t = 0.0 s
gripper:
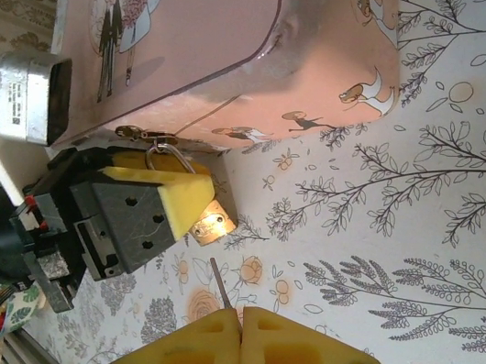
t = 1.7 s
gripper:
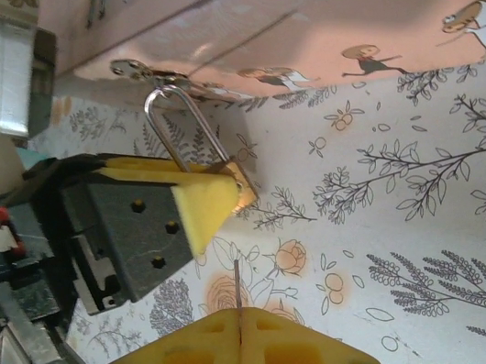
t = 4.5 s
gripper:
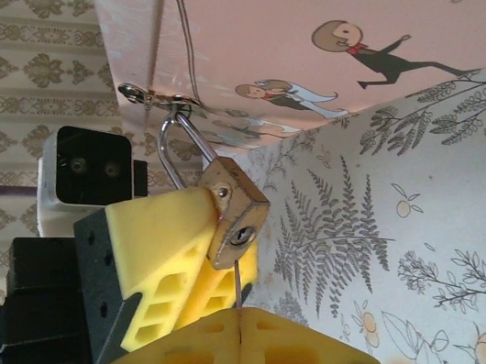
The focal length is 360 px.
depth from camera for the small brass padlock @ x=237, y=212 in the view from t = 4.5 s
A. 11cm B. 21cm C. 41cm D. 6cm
A
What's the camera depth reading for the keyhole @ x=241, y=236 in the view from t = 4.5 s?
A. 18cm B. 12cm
B
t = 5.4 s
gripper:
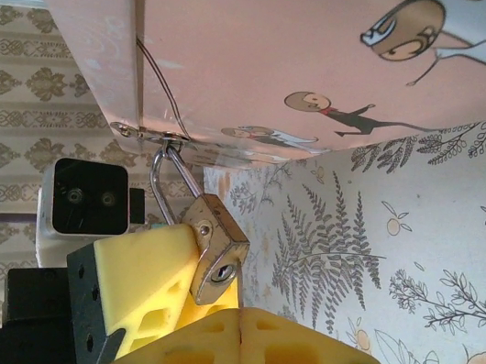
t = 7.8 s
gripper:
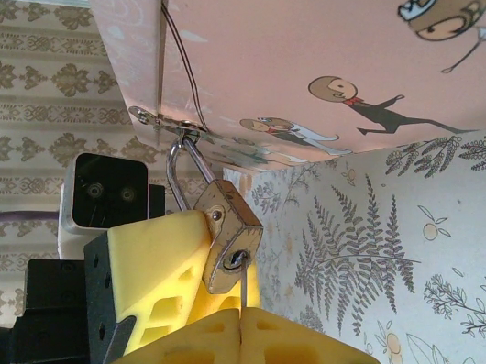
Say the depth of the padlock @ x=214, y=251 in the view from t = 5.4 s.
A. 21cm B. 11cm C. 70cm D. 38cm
B
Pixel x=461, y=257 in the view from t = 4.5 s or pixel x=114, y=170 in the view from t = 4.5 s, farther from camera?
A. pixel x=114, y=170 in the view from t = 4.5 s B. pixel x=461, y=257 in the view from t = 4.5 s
A
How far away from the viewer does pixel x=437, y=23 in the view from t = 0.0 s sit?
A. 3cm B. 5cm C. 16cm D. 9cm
C
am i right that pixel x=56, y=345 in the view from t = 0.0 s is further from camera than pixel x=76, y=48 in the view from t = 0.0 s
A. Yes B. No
A
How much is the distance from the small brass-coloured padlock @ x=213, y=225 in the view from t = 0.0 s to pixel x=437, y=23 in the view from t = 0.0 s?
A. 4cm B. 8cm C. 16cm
C
